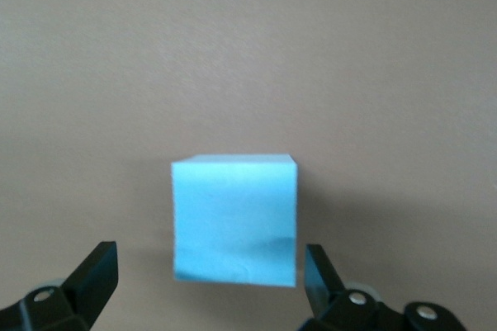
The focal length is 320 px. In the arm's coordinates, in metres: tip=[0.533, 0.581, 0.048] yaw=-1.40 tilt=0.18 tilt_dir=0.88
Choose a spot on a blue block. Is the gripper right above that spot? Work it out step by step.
Blue block: at (235, 200)
Going straight down, the gripper lands at: (213, 250)
Offset right in the image ≈ 0.012 m
Offset up in the image ≈ 0.026 m
Image right, in the arm's axes = (cos(yaw), sin(yaw)) = (cos(-1.40), sin(-1.40)) = (0.170, -0.985)
Image up, in the arm's axes = (-sin(yaw), cos(yaw)) = (0.985, 0.170)
Move = offset right * image right + offset up * image up = 0.012 * (0.170, -0.985) + 0.026 * (0.985, 0.170) = (0.028, -0.007) m
Target = tip + move = (0.533, 0.581) + (0.028, -0.007) = (0.561, 0.574) m
Distance to move = sqrt(0.028^2 + (-0.007)^2) = 0.029 m
Lined up (within 0.02 m)? 0.029 >= 0.02, so no
